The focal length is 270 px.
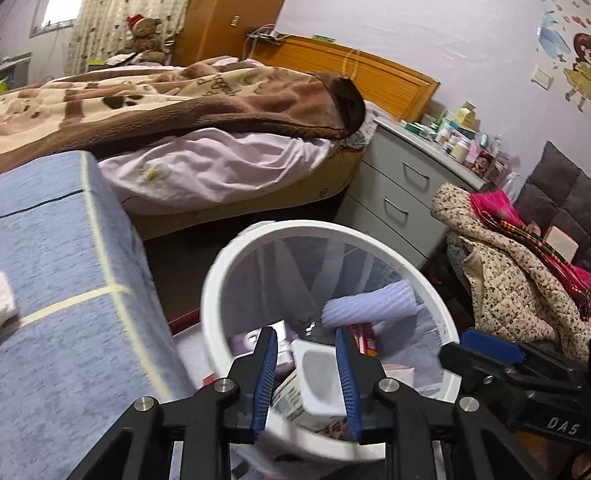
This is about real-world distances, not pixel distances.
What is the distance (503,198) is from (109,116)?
111.2cm

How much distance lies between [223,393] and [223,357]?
9.0 centimetres

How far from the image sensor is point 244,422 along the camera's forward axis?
0.063 m

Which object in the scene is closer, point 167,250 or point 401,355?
point 401,355

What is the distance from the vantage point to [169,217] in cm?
54.7

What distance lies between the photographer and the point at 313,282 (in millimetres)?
341

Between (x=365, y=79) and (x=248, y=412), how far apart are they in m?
1.439

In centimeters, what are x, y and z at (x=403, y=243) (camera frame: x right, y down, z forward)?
(35.8, 0.9, 84.4)

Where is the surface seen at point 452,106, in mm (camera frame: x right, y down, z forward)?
(694, -627, 963)

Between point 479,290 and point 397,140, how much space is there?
0.529 metres

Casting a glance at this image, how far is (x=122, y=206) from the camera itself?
0.433m

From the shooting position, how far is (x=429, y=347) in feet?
0.808

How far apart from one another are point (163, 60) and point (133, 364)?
260.7 cm

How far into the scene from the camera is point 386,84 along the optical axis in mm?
1085

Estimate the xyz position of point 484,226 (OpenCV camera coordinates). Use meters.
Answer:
(0.440, -0.041, 0.518)

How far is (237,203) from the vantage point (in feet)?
2.253

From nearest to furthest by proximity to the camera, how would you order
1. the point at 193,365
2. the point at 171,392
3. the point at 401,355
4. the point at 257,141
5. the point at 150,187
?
the point at 171,392 → the point at 401,355 → the point at 193,365 → the point at 150,187 → the point at 257,141

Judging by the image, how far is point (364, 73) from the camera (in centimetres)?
115.6

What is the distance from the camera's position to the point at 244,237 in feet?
0.806

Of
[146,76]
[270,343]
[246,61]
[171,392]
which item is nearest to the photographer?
[270,343]

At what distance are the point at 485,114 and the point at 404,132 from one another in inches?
20.85

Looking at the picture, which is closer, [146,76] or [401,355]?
[401,355]

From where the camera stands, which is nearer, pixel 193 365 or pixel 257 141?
pixel 193 365
